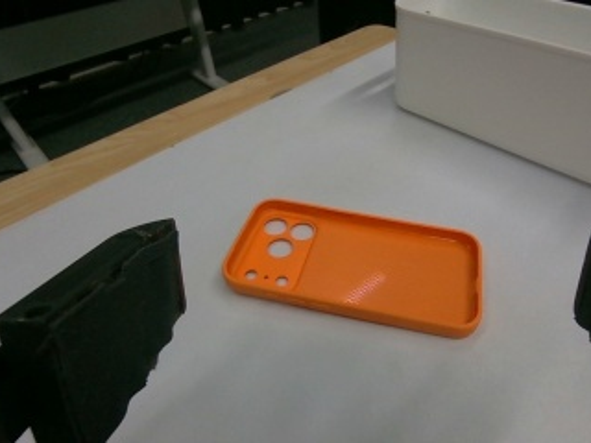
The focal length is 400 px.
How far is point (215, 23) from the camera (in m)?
2.20
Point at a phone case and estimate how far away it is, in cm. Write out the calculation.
Location: (357, 264)
Opposite edges: (233, 244), (480, 289)
Apparent size = √((480 − 233)² + (289 − 244)²) = 251 px
True size ≈ 15.5 cm
Distance from the camera = focal length × true size / apparent size = 400 × 15.5 / 251 = 24.7 cm
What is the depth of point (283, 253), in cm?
26.5
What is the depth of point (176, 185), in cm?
31.7
